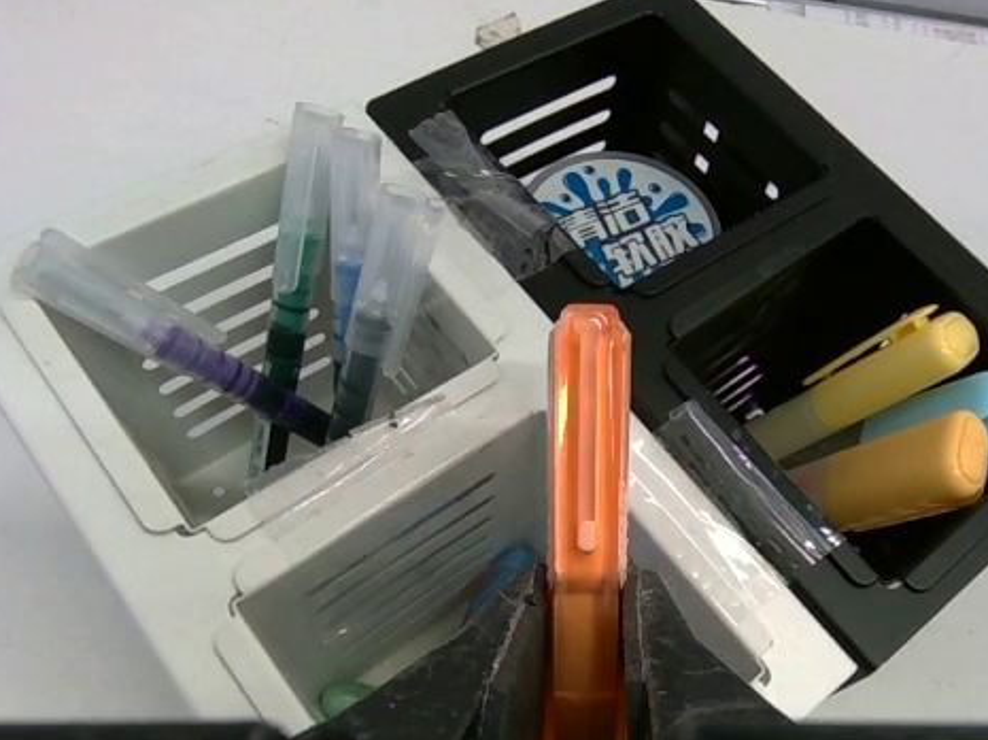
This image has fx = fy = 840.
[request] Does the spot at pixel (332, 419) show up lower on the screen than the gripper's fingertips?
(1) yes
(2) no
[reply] 2
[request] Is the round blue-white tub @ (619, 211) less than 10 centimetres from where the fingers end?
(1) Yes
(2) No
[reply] 2
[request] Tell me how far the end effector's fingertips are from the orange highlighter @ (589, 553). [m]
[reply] 0.018 metres.
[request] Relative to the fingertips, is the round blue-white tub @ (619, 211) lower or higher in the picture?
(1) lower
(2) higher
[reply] 2
